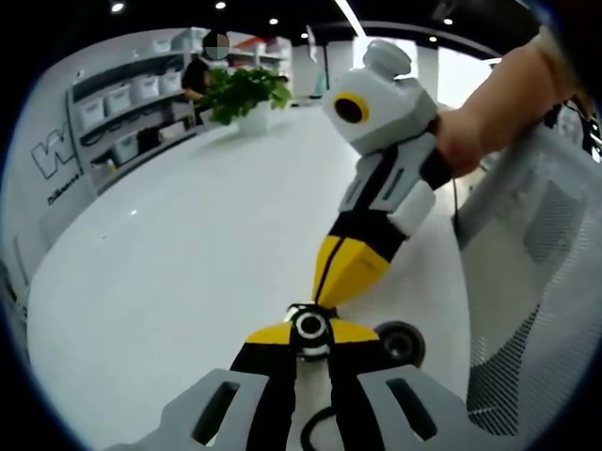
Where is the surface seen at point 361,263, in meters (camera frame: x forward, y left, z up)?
(0.117, -0.033, -0.019)

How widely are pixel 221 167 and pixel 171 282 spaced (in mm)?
334

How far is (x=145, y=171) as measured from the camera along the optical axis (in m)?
0.606

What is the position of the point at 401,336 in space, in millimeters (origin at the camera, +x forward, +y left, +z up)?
(107, -61, -69)

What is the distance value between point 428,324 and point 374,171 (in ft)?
0.419

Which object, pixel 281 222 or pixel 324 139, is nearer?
pixel 281 222

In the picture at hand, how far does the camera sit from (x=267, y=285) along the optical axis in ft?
0.567

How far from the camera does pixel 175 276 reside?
7.23 inches

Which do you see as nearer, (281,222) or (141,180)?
(281,222)

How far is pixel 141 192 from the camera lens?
41.6cm

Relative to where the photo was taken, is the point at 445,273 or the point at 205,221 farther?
the point at 205,221

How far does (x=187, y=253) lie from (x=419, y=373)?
24.8 cm

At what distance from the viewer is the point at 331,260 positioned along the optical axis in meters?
0.129

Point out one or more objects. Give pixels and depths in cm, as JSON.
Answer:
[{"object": "wheel", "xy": [310, 327], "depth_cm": 12.1}]

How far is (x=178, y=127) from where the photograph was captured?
183.3 cm

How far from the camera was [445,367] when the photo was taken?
0.095 meters

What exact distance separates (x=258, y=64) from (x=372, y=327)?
3.778 meters

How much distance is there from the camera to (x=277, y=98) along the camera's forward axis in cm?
61.2
